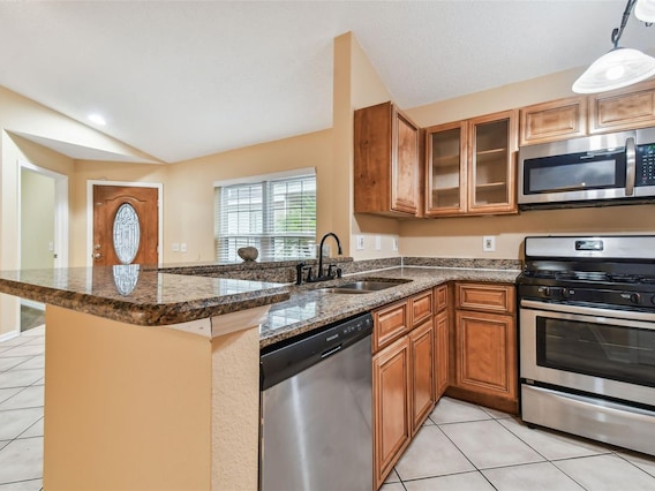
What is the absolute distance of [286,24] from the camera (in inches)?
92.0

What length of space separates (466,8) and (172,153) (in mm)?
4245

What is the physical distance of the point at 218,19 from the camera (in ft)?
7.64

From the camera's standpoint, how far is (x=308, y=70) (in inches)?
110

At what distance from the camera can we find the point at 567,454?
173cm

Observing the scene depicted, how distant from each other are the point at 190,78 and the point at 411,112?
2126mm

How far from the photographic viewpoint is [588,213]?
236 centimetres

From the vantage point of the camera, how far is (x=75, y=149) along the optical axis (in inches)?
172

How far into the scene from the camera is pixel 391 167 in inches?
88.7

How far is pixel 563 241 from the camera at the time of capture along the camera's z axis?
7.69 ft

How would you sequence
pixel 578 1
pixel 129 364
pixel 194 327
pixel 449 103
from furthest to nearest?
pixel 449 103 → pixel 578 1 → pixel 129 364 → pixel 194 327

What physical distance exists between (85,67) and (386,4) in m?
2.80

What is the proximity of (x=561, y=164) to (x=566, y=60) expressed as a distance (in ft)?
2.83

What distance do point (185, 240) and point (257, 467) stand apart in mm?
4771

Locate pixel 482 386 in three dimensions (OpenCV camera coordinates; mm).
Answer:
(1085, 986, 2202)

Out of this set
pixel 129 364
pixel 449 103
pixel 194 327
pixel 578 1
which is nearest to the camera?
pixel 194 327

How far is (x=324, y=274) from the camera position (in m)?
2.02

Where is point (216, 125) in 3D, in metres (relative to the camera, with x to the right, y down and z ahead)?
(-1.32, -1.44, 3.84)

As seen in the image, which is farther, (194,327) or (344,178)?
(344,178)

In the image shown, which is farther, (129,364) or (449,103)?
(449,103)

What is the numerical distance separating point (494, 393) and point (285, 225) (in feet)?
9.18

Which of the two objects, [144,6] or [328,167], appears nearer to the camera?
[144,6]

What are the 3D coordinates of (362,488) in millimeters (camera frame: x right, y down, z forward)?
(143, 974, 1277)
